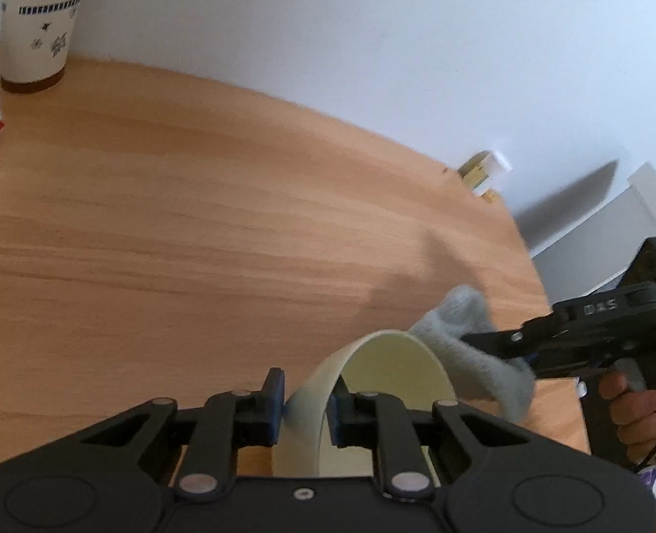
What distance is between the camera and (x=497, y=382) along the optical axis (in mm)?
190

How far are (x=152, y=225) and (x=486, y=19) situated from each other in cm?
38.1

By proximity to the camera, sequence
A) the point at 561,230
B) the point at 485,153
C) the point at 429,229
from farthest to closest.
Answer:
the point at 561,230
the point at 485,153
the point at 429,229

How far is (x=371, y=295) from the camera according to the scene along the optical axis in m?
0.273

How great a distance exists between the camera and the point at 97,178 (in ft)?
0.644

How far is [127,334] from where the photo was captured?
0.534 feet

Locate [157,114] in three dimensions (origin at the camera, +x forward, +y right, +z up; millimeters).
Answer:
(254, -138, 128)

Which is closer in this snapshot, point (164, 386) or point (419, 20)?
point (164, 386)

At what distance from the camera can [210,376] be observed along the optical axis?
17.7 cm

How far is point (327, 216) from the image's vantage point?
11.57 inches

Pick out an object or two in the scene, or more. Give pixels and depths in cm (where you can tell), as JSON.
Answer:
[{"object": "wooden table", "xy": [160, 247], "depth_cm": 19.9}, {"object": "pale cream bowl", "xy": [395, 367], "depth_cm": 16.7}, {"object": "flower-printed tumbler", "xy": [44, 19]}, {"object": "grey-blue cloth", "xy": [470, 367], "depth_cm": 19.4}]

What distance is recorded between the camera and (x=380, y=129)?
421 mm

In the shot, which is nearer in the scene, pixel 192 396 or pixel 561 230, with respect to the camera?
pixel 192 396

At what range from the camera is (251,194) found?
0.262m

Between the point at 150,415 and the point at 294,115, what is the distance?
0.340 metres

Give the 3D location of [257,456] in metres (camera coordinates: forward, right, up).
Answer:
(0.161, -0.035, -0.096)

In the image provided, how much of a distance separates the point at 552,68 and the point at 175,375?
1.706ft

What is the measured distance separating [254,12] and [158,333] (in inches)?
11.21
